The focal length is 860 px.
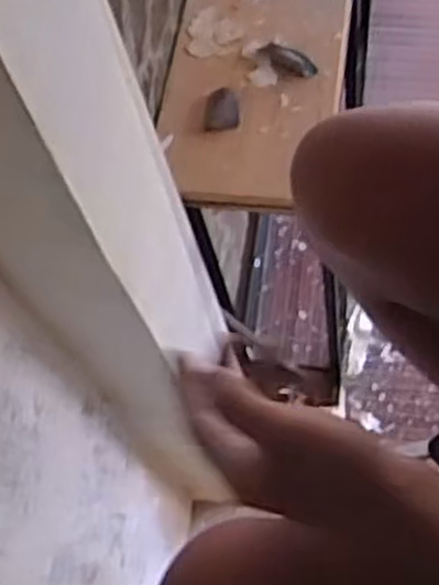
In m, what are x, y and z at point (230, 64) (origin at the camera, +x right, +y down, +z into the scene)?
(0.019, -0.401, 1.489)

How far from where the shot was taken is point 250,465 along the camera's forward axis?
0.408m

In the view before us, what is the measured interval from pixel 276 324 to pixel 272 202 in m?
1.207

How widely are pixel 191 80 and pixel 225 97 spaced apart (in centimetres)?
7.0

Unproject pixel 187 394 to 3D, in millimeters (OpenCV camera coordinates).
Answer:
(-15, 49, 437)

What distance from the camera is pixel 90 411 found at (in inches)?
56.49

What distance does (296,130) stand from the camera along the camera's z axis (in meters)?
1.420

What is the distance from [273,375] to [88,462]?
1076 millimetres

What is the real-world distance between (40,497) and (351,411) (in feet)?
4.414

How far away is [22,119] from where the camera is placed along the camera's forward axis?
666 mm

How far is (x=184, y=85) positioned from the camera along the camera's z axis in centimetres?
146.2

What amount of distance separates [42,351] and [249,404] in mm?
775

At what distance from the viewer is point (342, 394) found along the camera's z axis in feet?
8.077

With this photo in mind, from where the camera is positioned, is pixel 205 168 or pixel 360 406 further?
pixel 360 406

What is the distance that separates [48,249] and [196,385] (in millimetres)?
514

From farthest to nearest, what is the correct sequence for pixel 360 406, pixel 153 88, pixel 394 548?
pixel 360 406 > pixel 153 88 > pixel 394 548

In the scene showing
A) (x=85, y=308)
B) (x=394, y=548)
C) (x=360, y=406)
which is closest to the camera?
(x=394, y=548)

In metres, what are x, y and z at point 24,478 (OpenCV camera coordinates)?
(-0.242, 0.231, 1.138)

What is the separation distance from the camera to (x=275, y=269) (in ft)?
8.692

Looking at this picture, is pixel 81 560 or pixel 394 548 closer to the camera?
pixel 394 548

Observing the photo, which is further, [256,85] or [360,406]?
[360,406]

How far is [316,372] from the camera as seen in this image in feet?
8.064

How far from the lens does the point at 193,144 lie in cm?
141.7
